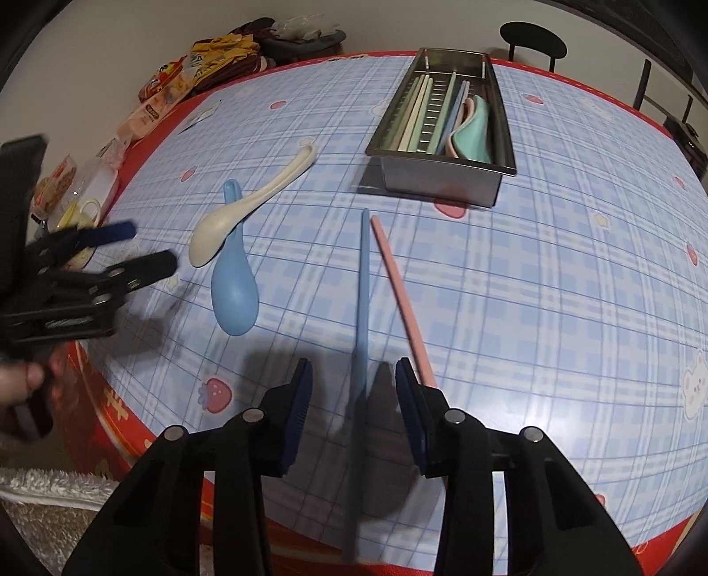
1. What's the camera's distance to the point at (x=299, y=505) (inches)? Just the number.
5
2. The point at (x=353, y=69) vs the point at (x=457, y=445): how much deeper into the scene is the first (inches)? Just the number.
11
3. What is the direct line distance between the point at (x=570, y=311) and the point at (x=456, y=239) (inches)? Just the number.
4
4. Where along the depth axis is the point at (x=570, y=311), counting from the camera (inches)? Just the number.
5
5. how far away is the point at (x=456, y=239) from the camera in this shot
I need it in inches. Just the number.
7
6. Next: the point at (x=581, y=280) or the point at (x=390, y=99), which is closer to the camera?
point at (x=581, y=280)
